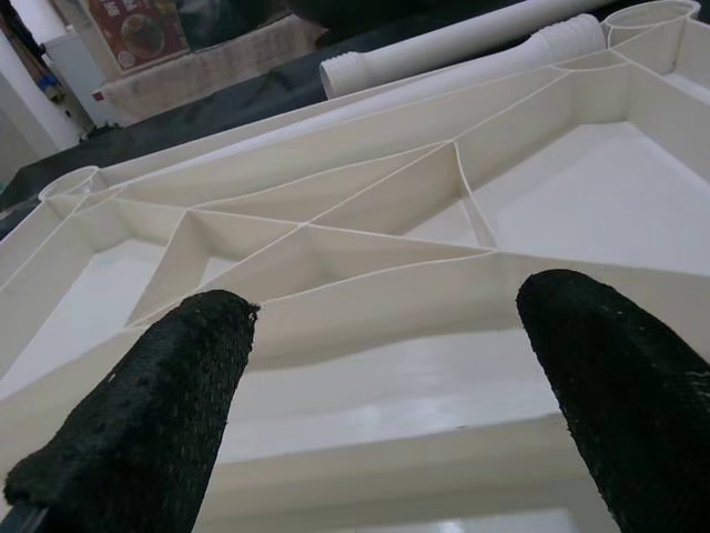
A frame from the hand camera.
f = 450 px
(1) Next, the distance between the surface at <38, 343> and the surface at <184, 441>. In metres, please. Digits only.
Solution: 0.245
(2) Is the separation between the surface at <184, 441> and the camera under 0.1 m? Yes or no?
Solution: yes
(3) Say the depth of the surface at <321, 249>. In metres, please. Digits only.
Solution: 0.206
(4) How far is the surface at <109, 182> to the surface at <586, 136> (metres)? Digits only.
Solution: 0.339
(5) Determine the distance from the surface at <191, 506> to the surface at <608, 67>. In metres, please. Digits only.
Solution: 0.286
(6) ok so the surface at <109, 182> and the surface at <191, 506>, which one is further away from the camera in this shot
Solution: surface at <109, 182>
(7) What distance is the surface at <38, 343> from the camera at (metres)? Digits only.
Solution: 0.254
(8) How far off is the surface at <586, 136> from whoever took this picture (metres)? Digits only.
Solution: 0.251
